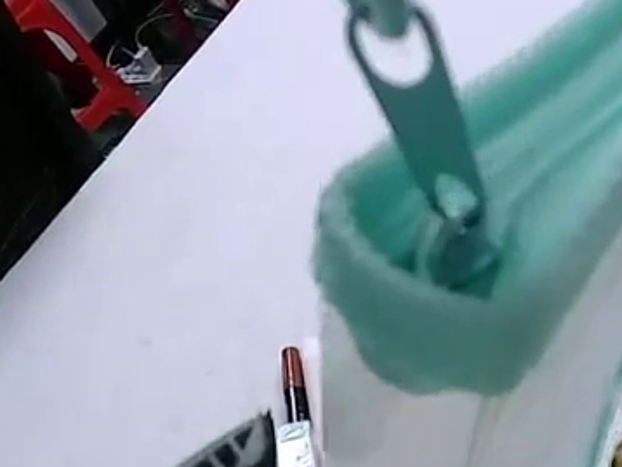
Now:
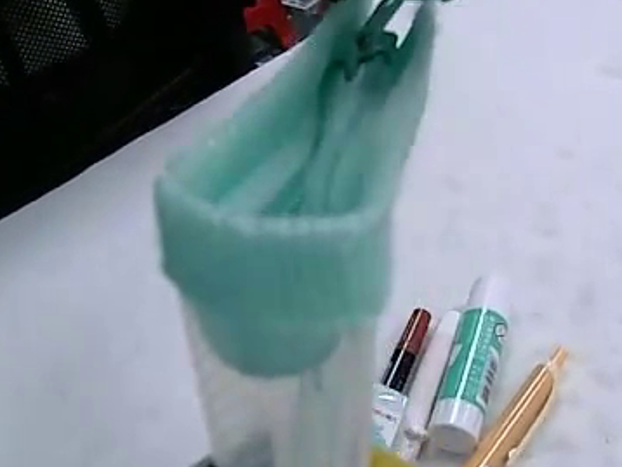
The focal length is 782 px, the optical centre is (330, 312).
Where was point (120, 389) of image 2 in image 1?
out of view
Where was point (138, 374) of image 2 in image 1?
out of view
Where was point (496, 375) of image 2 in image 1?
hidden
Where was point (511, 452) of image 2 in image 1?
hidden
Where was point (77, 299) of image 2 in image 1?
out of view
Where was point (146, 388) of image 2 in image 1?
out of view
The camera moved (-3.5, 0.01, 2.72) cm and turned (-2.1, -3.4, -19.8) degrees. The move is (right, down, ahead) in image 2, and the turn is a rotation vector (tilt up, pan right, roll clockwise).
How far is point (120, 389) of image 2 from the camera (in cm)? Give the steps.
Match in image 1: out of view, so can't triangulate
Depth by eye ~ 36.6 cm
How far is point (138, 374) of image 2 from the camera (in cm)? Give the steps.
Match in image 1: out of view, so can't triangulate
Depth by eye ~ 37.1 cm
